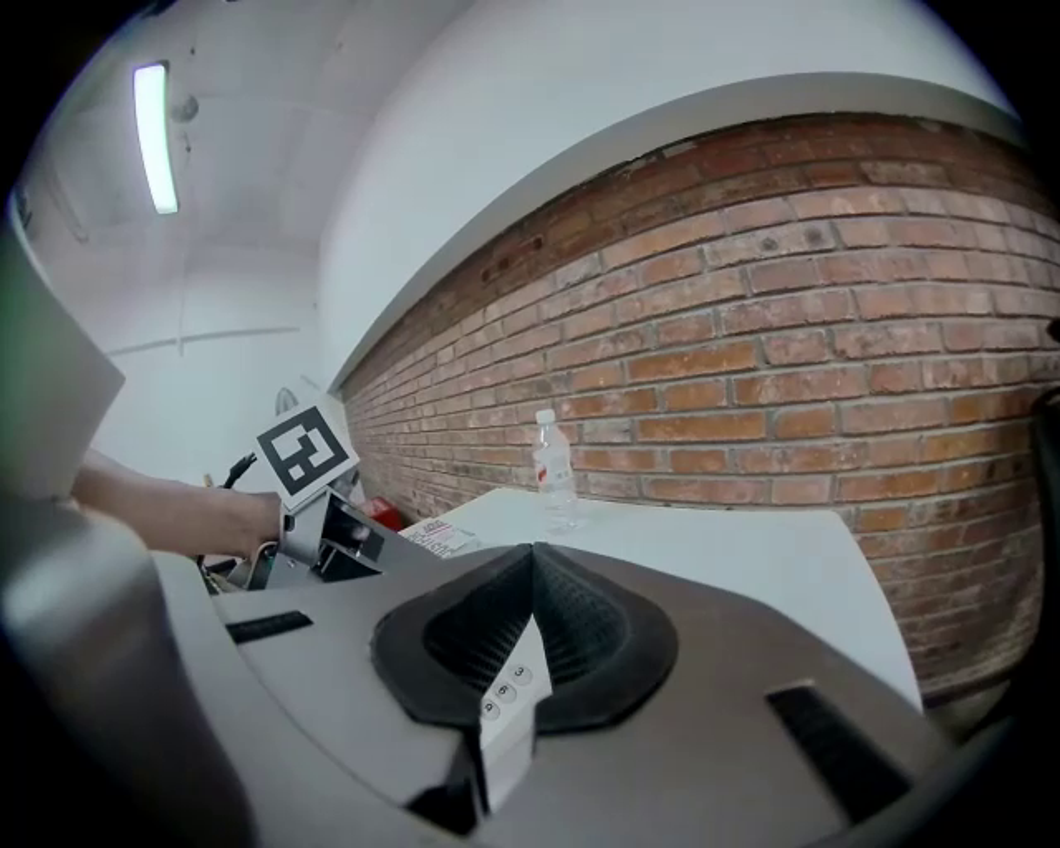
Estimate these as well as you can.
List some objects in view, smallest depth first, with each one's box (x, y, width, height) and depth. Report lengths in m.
- clear plastic bottle: [533, 409, 45, 124]; 0.415 m
- red object: [363, 497, 44, 35]; 1.271 m

